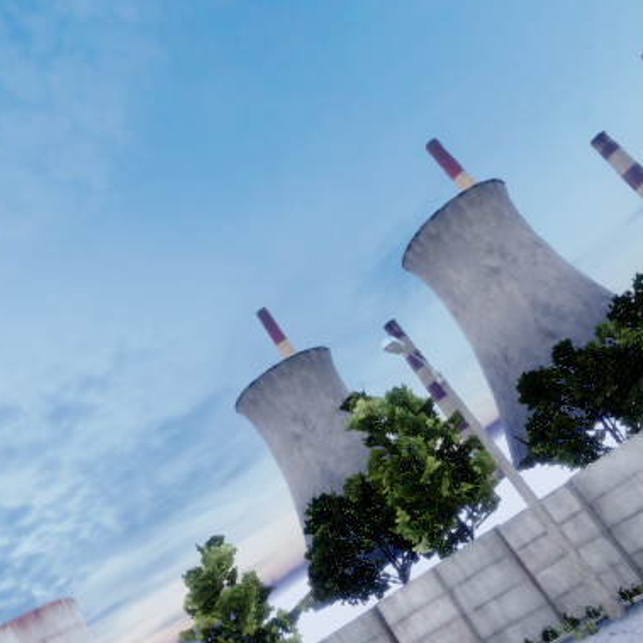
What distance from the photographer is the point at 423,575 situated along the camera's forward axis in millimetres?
18984

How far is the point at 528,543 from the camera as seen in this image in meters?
17.1

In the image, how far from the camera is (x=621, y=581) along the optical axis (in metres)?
15.8

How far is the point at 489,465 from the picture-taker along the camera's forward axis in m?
22.2

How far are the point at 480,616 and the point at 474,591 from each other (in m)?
0.86

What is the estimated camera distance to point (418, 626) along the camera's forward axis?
1896 cm

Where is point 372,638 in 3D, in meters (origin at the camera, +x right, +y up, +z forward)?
(1.97, -12.00, 19.69)

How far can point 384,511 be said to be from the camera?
2400cm

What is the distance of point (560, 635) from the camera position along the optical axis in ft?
53.7

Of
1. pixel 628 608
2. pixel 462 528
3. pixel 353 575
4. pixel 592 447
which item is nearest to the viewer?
pixel 628 608

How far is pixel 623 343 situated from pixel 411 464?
10.3 metres

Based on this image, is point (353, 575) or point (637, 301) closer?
point (637, 301)

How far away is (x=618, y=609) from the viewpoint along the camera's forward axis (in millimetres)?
14684

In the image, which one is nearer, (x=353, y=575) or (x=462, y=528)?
(x=462, y=528)

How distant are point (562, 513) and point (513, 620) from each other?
4163mm

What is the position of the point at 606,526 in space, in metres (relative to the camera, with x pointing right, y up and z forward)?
(9.00, -6.51, 16.14)

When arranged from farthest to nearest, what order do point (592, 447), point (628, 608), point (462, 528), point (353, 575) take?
point (353, 575), point (592, 447), point (462, 528), point (628, 608)

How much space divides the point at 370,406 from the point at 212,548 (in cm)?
1163

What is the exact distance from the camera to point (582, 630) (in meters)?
15.4

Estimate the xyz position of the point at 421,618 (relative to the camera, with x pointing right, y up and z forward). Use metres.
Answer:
(3.69, -10.84, 18.92)

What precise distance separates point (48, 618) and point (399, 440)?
4454 centimetres

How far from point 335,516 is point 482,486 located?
25.2 feet
